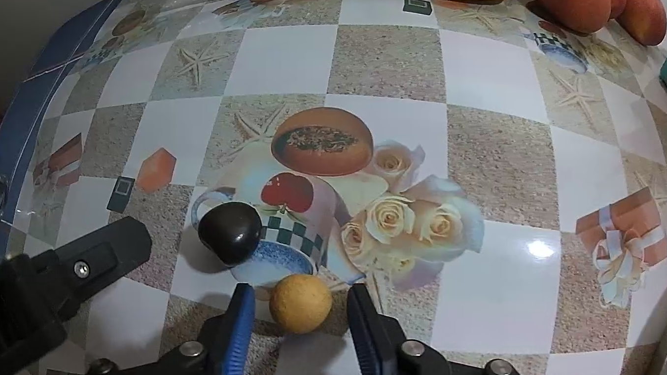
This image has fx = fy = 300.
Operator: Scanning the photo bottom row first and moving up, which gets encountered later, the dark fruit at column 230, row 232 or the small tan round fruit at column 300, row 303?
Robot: the dark fruit
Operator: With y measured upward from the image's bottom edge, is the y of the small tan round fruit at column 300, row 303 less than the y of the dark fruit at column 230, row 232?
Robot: yes
